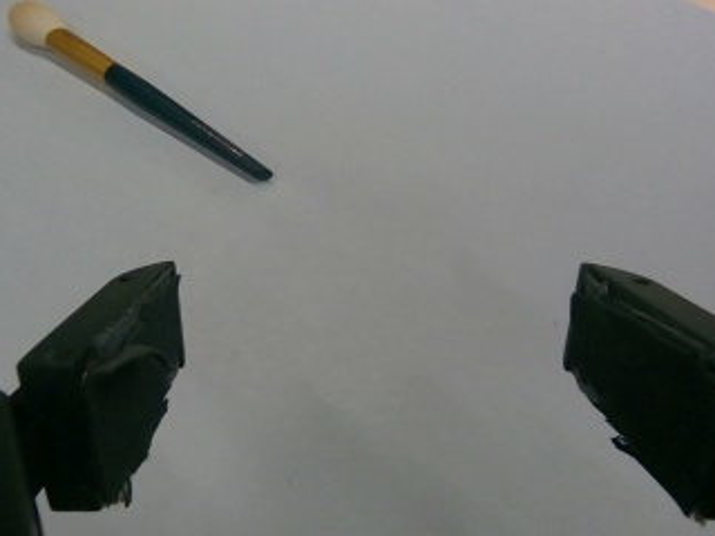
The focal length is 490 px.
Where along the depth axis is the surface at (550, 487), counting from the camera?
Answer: The surface at (550, 487) appears at a camera distance of 16.2 centimeters.
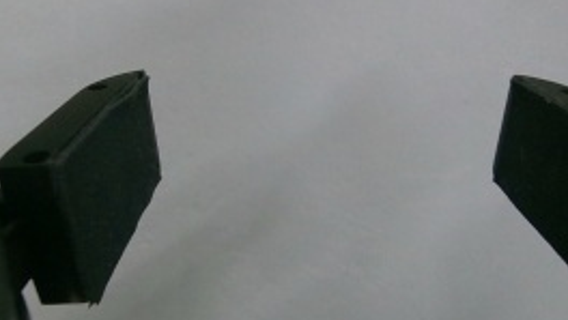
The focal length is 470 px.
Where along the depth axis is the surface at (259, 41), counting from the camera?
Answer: The surface at (259, 41) appears at a camera distance of 17.4 centimeters.
